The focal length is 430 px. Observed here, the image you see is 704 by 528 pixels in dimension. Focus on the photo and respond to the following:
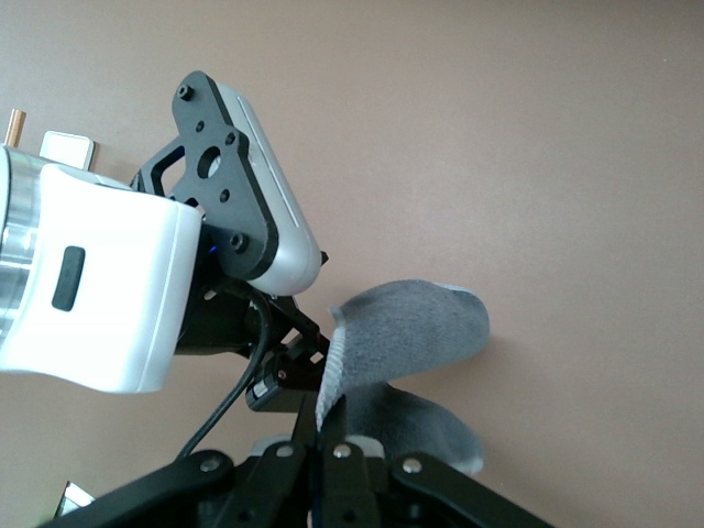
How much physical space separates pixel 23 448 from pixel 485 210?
0.801 metres

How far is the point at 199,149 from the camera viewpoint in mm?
183

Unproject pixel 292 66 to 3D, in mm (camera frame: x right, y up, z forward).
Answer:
(-88, 280, 596)

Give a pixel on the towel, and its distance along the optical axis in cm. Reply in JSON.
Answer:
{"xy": [409, 320], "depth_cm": 20.2}

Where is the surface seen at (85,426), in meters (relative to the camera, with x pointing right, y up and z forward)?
(-0.415, -0.247, 0.649)

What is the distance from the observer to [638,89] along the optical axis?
0.451 m

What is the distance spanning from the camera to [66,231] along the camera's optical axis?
148 millimetres

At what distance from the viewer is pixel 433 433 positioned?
0.730 feet

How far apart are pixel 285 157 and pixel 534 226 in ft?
1.087

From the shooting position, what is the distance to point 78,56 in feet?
2.469

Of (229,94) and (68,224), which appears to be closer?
(68,224)

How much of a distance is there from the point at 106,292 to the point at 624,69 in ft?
1.767

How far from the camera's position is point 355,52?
566mm

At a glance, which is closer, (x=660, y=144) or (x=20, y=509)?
(x=660, y=144)

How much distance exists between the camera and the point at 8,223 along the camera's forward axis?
0.139m

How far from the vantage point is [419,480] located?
10.4 centimetres

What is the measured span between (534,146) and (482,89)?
94mm
